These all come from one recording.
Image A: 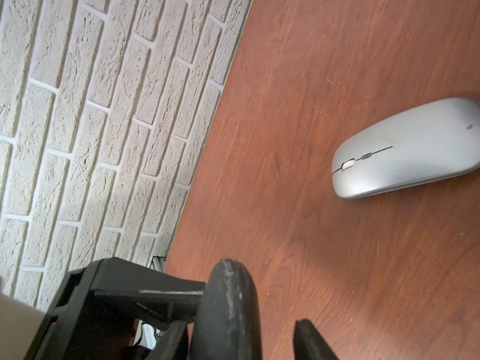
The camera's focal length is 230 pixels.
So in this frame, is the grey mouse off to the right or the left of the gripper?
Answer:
right
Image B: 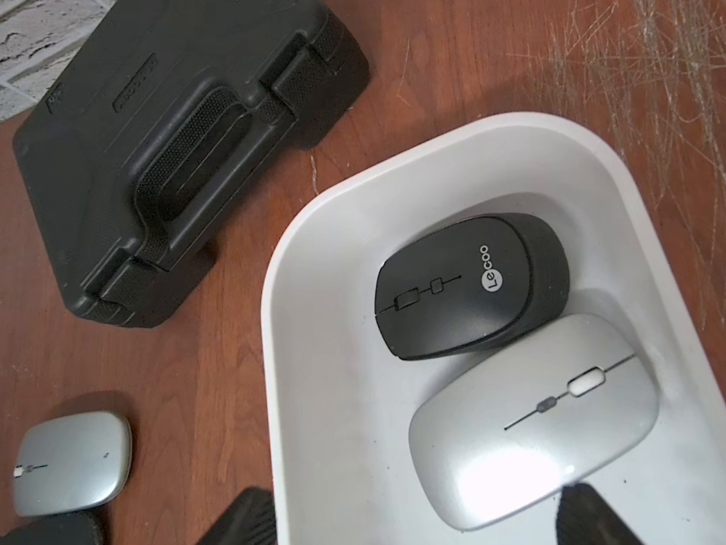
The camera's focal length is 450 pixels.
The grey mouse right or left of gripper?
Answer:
left
